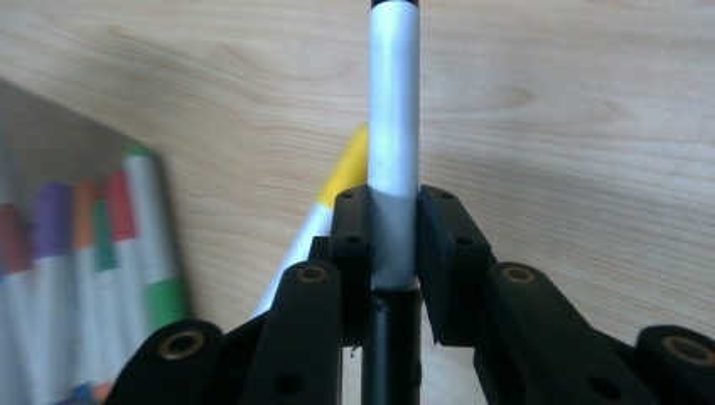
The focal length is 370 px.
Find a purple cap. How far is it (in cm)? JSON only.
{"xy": [53, 206], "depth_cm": 22.9}
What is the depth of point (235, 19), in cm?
23.7
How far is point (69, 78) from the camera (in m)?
0.29
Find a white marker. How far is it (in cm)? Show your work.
Location: (393, 156)
Edges: (370, 144), (417, 145)
Apparent span = sqrt((417 - 370)^2 + (145 - 144)^2) = 47 px
Actual span ≈ 1.3 cm
Distance from the camera = focal length * actual span / apparent span = 370 * 1.3 / 47 = 10.2 cm
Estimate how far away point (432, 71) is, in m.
0.18
